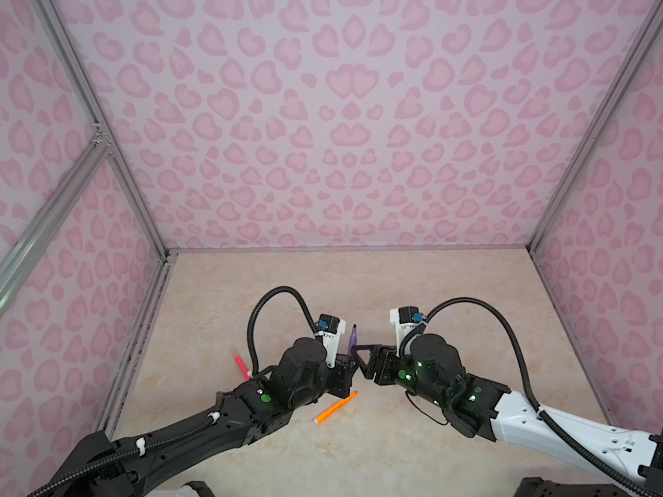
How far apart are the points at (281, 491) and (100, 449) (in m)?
0.465
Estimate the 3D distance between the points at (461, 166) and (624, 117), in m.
0.360
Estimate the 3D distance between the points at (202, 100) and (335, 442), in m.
0.839
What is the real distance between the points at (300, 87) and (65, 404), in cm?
87.1
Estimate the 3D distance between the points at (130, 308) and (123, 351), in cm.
12.5
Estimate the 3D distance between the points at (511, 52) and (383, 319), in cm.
68.3
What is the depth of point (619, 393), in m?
0.922
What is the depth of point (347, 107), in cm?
93.3
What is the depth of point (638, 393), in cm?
87.5
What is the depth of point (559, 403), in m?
0.911
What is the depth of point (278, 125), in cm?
96.2
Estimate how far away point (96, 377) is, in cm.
94.4
